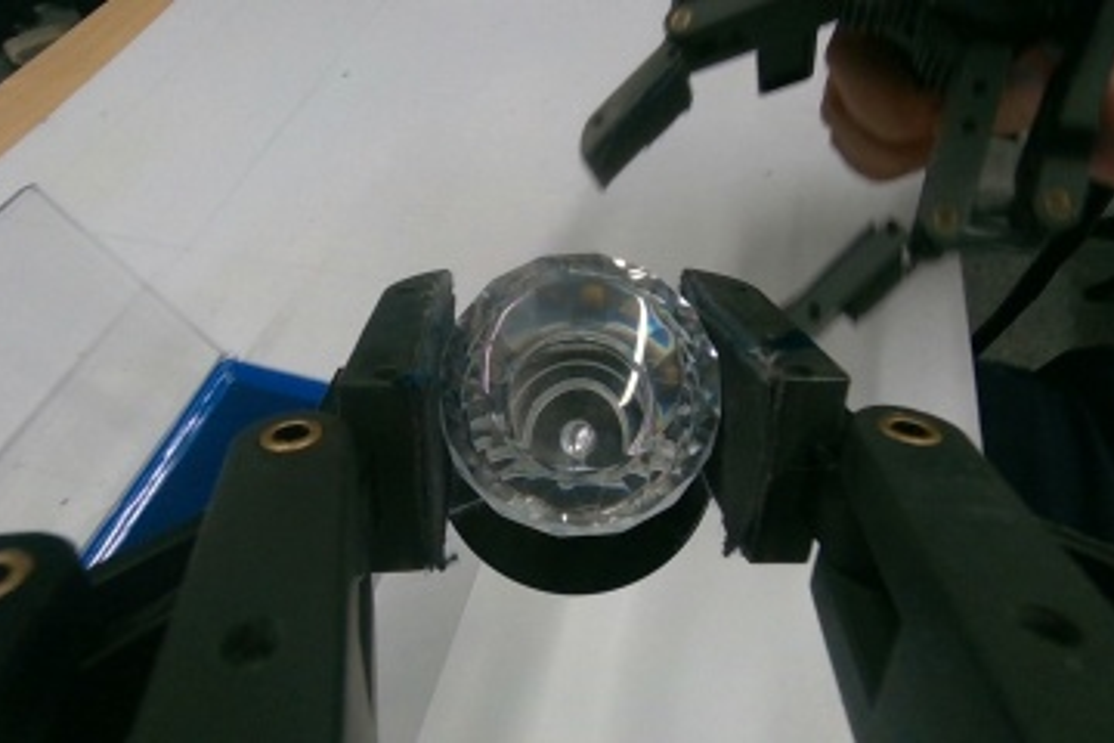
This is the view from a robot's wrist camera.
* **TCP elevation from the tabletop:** 13 centimetres
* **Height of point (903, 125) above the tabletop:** 9 centimetres
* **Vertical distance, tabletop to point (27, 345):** 5 centimetres
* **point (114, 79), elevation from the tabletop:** 0 centimetres
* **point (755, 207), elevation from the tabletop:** 0 centimetres
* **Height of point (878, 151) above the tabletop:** 8 centimetres
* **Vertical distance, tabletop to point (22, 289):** 7 centimetres
